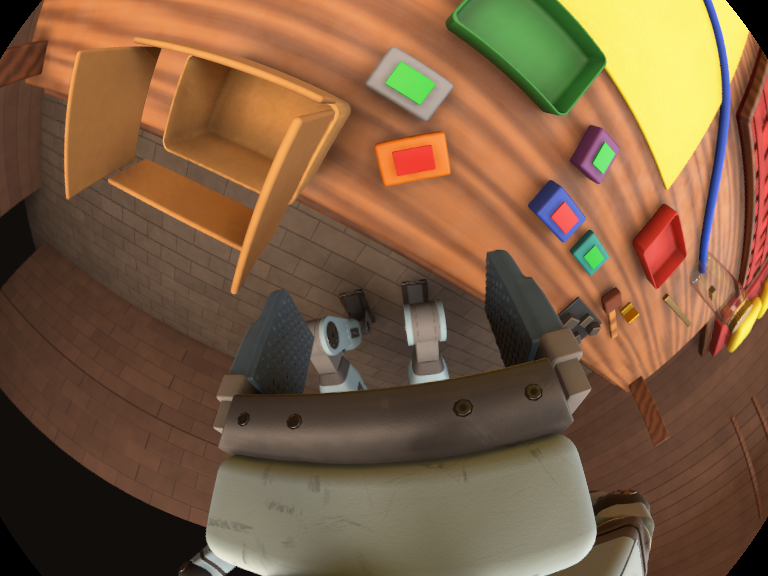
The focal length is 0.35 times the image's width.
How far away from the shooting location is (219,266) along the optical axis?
120.1cm

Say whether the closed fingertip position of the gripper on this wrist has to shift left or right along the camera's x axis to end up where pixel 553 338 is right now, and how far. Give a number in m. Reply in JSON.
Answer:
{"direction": "right", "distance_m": 0.048}

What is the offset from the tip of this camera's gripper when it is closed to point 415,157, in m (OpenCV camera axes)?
(0.027, -0.130, 0.103)

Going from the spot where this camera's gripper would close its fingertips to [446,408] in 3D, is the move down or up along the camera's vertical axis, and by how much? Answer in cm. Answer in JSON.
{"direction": "down", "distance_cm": 2.2}

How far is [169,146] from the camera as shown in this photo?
15.7 centimetres

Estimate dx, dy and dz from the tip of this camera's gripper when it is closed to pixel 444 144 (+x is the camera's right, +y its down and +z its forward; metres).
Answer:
(0.055, -0.143, 0.097)

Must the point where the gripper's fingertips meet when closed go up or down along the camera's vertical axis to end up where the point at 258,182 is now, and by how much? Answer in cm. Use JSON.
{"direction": "up", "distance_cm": 9.4}

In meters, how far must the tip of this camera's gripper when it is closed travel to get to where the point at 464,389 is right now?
0.075

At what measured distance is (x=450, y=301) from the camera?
1351 millimetres

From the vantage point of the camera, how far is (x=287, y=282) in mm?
1270

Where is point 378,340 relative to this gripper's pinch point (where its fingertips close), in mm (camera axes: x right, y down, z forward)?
(-35, 299, 1414)

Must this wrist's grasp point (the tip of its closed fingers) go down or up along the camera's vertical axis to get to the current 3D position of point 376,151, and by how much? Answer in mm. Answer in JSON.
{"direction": "up", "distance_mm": 136}

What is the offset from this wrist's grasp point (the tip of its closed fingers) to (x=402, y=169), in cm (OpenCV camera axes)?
(1.5, -12.0, 11.1)

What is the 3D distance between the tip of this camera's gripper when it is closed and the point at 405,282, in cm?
112.4

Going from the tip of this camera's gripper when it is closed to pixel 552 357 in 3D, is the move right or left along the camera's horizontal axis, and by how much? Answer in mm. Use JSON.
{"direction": "right", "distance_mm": 46}

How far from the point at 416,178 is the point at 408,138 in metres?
0.042

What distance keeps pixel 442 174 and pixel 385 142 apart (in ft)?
0.212

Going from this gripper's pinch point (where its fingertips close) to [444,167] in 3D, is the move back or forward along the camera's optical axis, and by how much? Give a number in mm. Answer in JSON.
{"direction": "forward", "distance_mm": 112}

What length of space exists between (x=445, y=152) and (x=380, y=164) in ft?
0.212

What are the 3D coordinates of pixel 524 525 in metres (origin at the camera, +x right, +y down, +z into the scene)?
(0.027, 0.045, 0.032)
